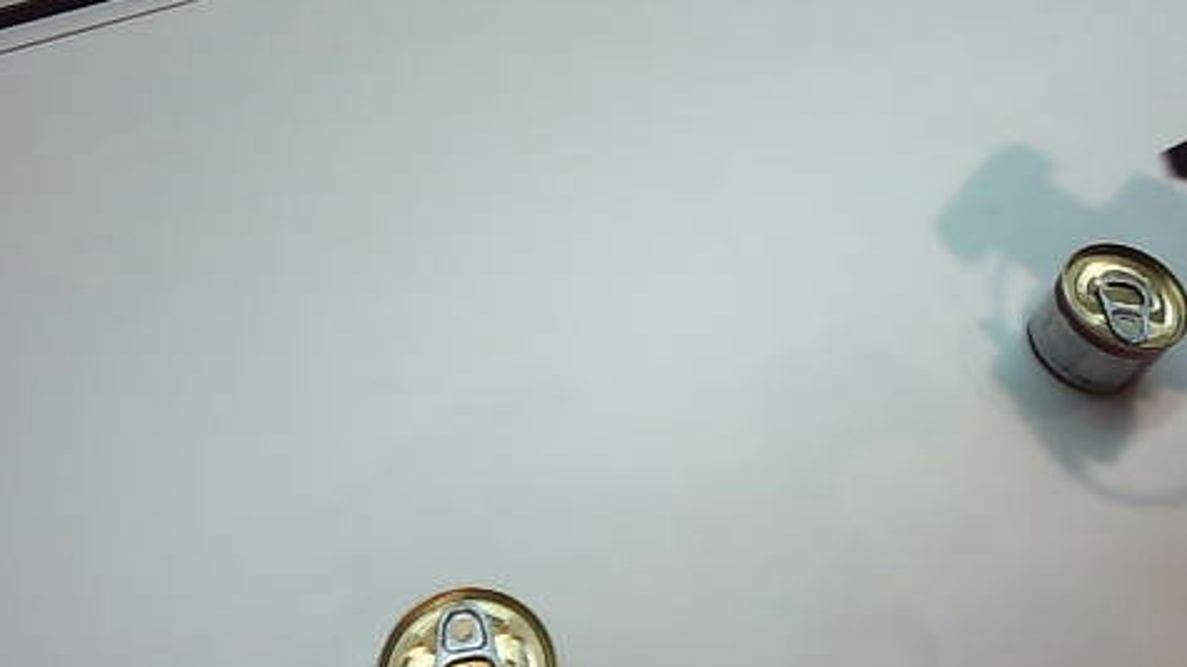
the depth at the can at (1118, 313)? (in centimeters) 46.8
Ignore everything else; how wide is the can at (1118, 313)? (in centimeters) 6.4
